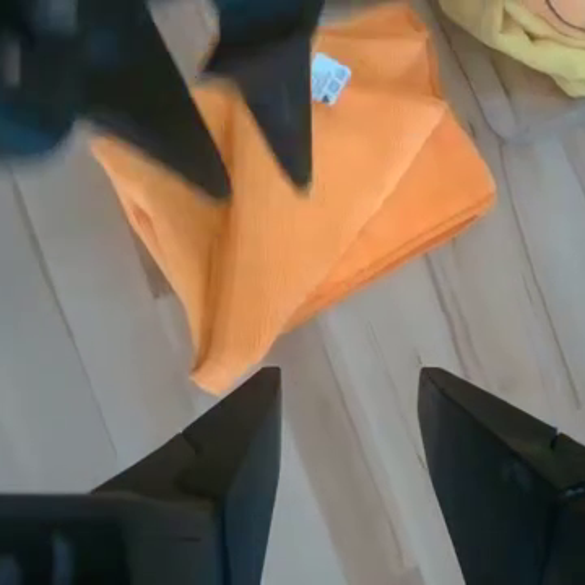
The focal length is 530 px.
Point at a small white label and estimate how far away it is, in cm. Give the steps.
Position in the image: (329, 77)
Edge pixels: (329, 105), (332, 59)
Size in pixels = sqrt((332 - 329)^2 + (105 - 59)^2) = 46 px
Actual size ≈ 2.3 cm
Depth = focal length * actual size / size in pixels = 530 * 2.3 / 46 = 26.5 cm
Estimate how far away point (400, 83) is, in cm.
28.8
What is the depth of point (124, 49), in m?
0.167
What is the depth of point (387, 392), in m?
0.306
